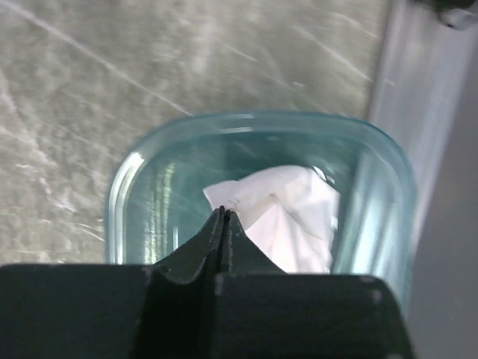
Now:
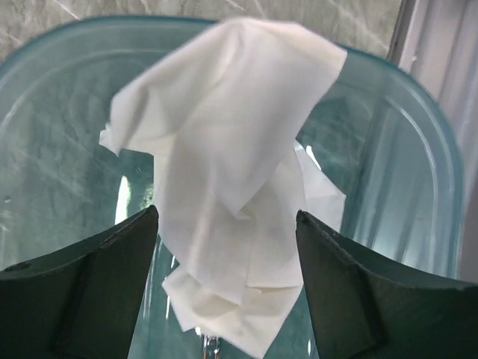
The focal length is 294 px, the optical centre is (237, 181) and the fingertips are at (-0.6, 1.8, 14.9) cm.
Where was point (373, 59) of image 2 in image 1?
[355, 121]
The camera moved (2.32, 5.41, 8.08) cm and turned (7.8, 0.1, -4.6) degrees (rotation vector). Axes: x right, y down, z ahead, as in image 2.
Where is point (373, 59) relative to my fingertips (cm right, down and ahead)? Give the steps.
Match in image 1: (355, 121)
Lens distortion: small
Corrected for the turn = (355, 121) rotated by (-7.8, -0.1, 4.6) degrees = (355, 171)
Disparity in y = 171 - 59 = 112 px
Pixels from centre = 171 - 181 = -10 px
Depth = (focal length × move down - pixels from centre × move ahead) / disparity = (294 × 5.41 - (-10) × 8.08) / 112 = (1590.54 - (-80.8)) / 112 = 1671.34 / 112 = 14.9 cm
Right of the camera ≈ 7.0 cm
Down from the camera ≈ -6.3 cm
Offset = (right, down, depth) - fingertips = (7.0, -6.3, 14.9) - (-0.6, 1.8, 14.9) = (7.6, -8.1, 0.0) cm
If I closed now, would that point be between the fingertips? no
